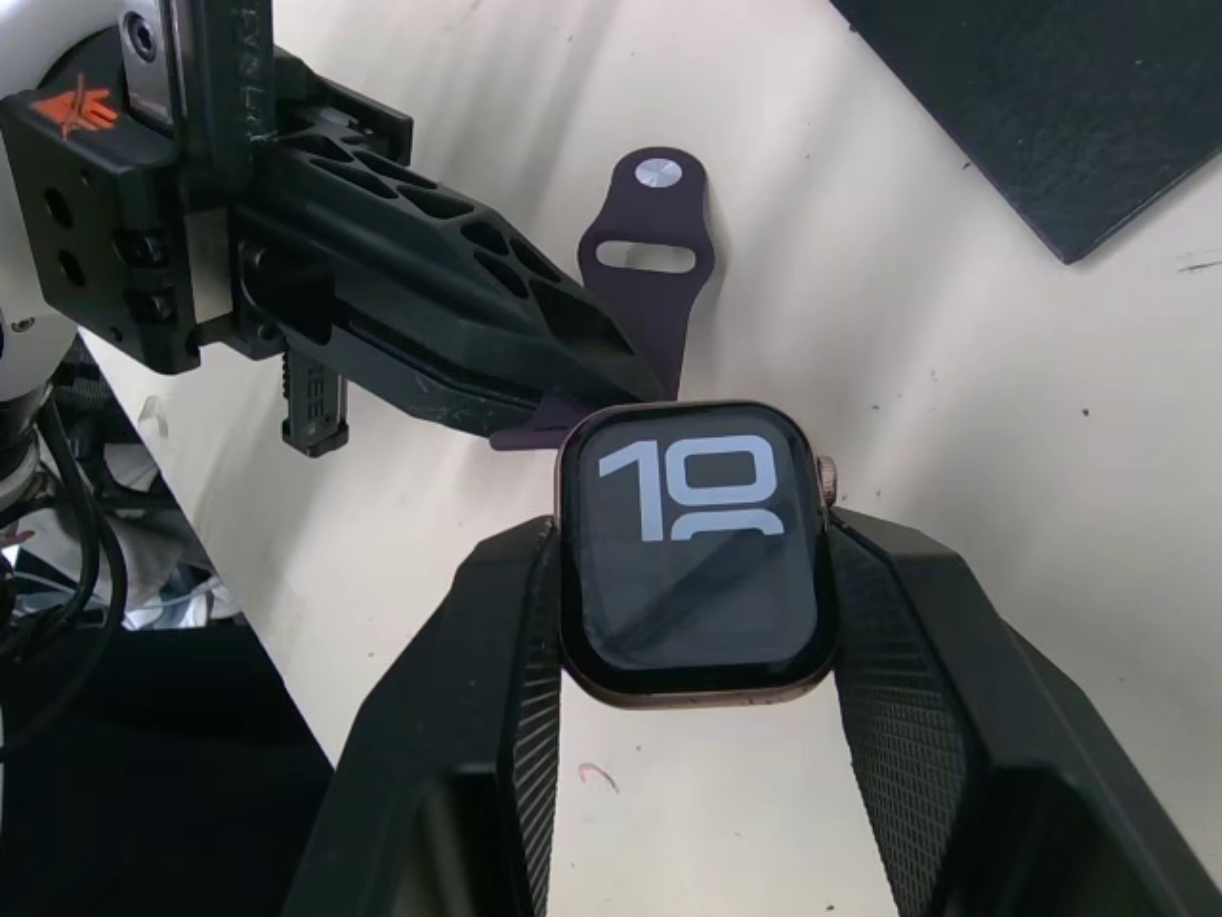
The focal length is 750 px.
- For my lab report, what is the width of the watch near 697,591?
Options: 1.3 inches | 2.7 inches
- 1.3 inches
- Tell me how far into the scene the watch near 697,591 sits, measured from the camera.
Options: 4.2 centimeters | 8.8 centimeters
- 8.8 centimeters
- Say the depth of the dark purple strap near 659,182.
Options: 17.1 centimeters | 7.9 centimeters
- 17.1 centimeters
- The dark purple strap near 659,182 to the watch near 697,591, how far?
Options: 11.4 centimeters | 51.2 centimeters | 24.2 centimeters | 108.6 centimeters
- 11.4 centimeters
